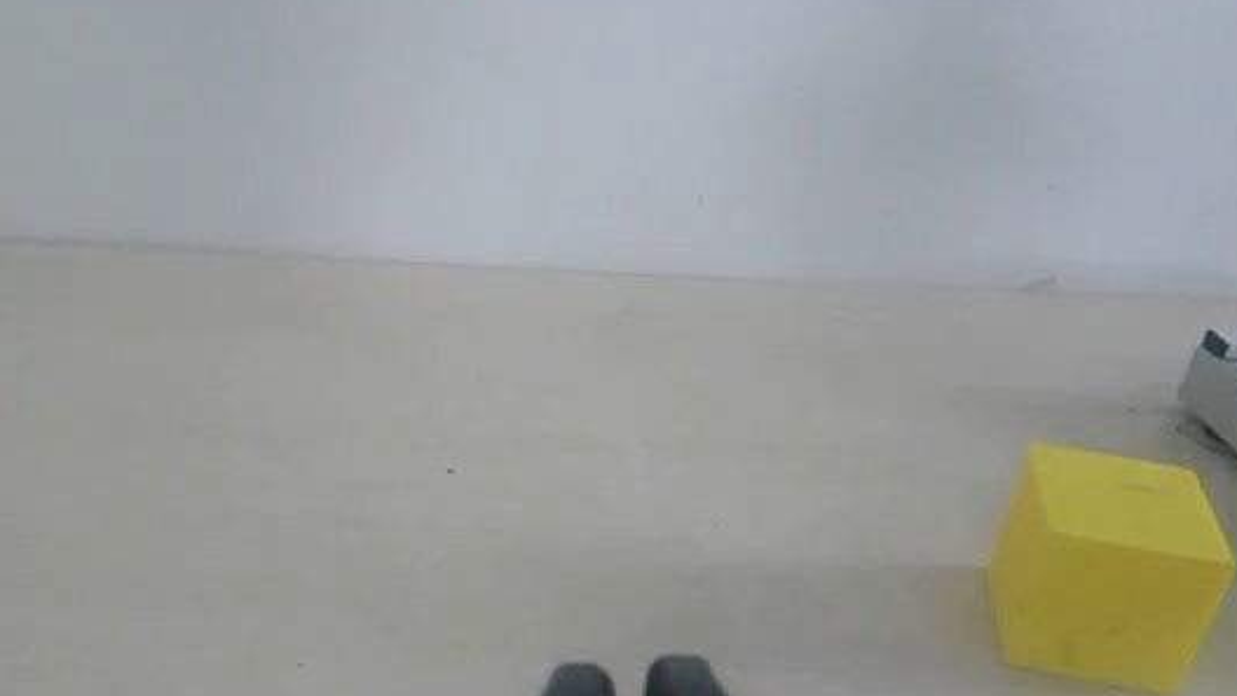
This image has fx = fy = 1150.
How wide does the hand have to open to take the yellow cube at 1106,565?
0.085 metres.
